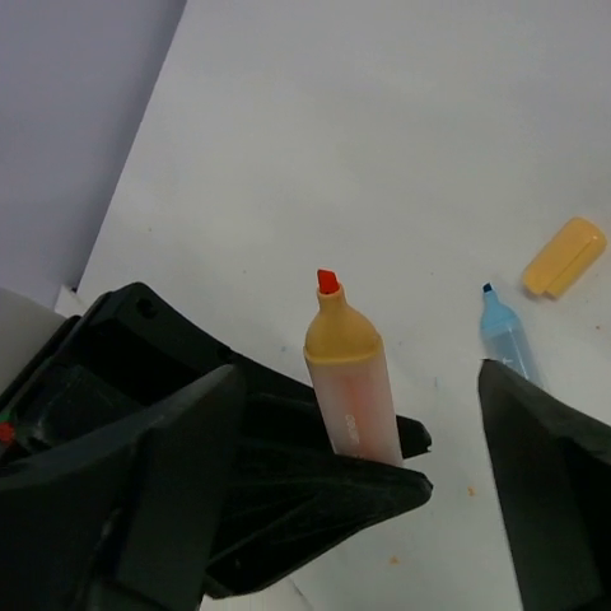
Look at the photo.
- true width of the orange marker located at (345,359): 22 millimetres
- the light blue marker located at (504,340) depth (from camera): 275 millimetres
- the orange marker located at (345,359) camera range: 143 millimetres
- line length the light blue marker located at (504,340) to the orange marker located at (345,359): 153 millimetres
